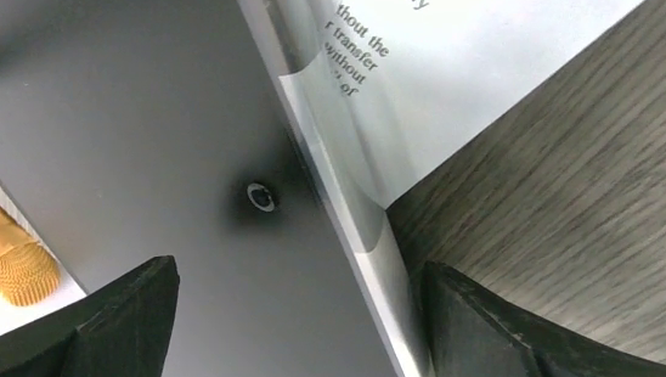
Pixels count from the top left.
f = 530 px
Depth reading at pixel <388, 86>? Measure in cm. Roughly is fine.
11 cm
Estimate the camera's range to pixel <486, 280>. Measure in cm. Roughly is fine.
15 cm
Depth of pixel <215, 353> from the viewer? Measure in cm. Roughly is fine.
23 cm
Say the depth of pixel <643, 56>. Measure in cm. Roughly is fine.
10 cm
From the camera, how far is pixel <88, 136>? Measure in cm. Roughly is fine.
17 cm
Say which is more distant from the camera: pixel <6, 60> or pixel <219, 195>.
pixel <6, 60>
